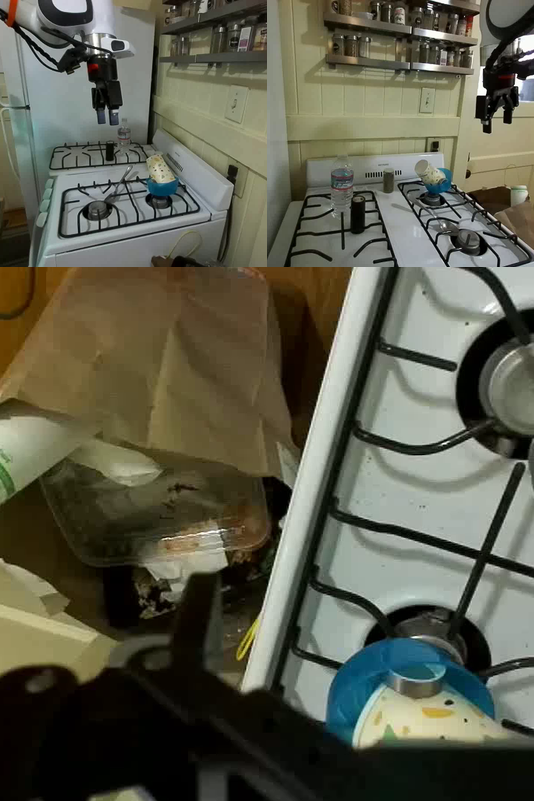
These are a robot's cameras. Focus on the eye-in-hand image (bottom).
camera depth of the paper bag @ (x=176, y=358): 0.620 m.
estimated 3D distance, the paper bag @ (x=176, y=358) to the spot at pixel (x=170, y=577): 0.240 m.
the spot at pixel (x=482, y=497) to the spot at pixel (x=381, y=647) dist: 0.131 m.
